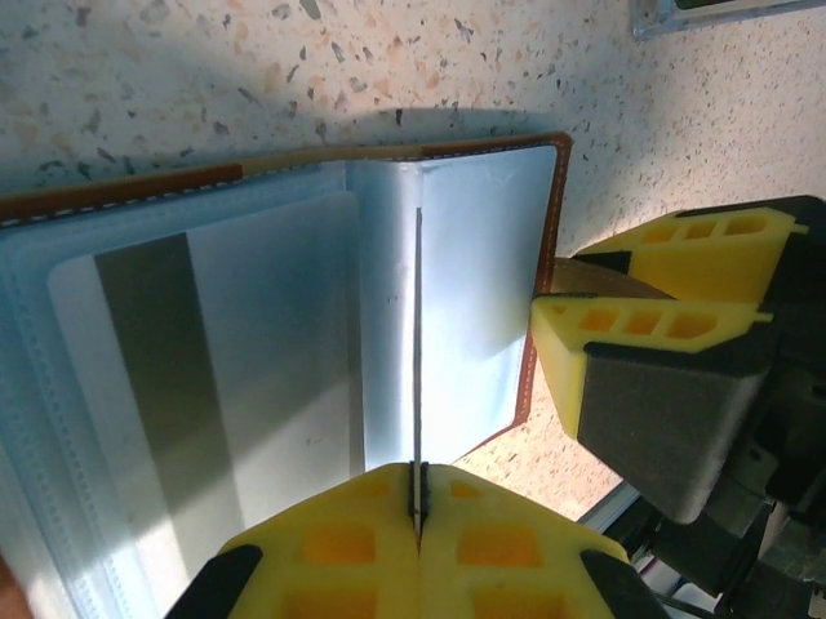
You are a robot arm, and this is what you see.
Check the distance from my fingertips to the card @ <418, 335>. I need it in cm. Roughly is fine. Write numbers in words.
four centimetres
